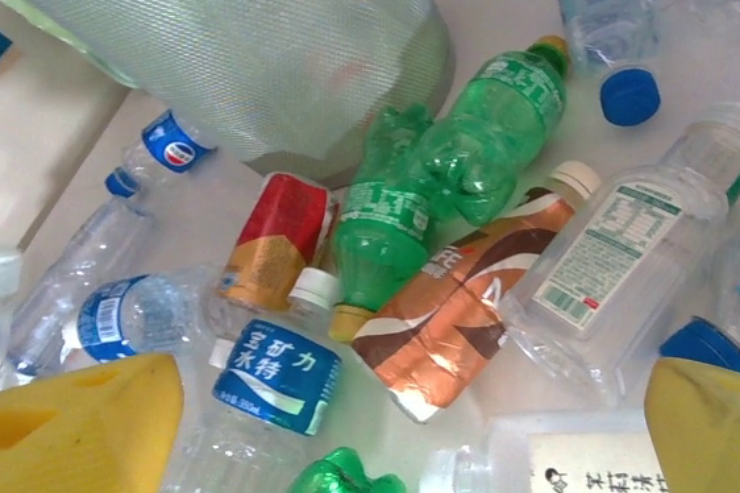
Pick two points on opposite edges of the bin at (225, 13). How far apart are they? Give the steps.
Real size ≈ 28.3 cm
Opposite edges: (46, 32), (447, 32)
Size in pixels = 447 − 46 = 401 px
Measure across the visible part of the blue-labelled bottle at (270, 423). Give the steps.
Real size ≈ 6.0 cm
Opposite edges: (212, 393), (309, 444)
Size in pixels = √((309 − 212)² + (444 − 393)²) = 110 px
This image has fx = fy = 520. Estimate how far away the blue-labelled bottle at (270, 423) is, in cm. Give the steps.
Depth = focal length × real size ÷ size in pixels = 520 × 6.0 ÷ 110 = 28.4 cm
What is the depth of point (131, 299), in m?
0.364
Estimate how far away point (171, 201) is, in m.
0.519
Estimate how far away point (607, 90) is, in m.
0.303
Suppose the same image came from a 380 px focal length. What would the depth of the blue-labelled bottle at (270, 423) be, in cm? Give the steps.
Depth = focal length × real size ÷ size in pixels = 380 × 6.0 ÷ 110 = 20.7 cm
